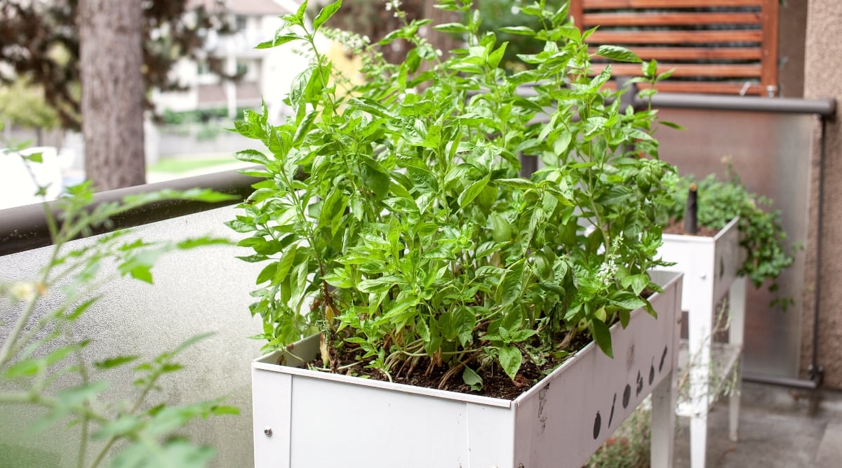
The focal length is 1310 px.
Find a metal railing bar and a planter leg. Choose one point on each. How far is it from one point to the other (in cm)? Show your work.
Metal railing bar: at (740, 102), depth ~ 488.3 cm
Planter leg: at (738, 342), depth ~ 461.1 cm
Offset in the image plane ~ 86.9 cm
Depth offset = 488.3 - 461.1 = 27.2 cm
Distance = sqrt(offset in the image plane**2 + depth offset**2) = sqrt(86.9**2 + 27.2**2) = 91.1 cm
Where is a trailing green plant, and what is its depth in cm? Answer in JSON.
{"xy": [750, 224], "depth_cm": 459.0}
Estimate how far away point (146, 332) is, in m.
2.893
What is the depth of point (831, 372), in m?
4.969
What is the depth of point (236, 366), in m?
3.092
